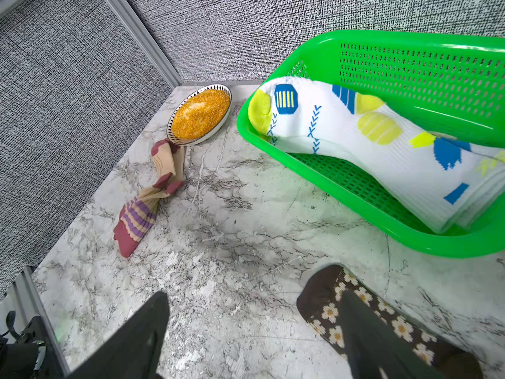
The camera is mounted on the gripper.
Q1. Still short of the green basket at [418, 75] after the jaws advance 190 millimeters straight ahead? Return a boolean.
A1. true

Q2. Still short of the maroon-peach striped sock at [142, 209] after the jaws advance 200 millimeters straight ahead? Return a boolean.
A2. true

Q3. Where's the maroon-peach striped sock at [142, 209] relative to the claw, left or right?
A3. left

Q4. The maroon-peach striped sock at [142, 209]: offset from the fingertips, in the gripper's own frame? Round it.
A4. left by 25 centimeters, down by 17 centimeters, forward by 33 centimeters

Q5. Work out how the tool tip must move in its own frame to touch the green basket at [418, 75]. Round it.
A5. right by 25 centimeters, up by 8 centimeters, forward by 29 centimeters

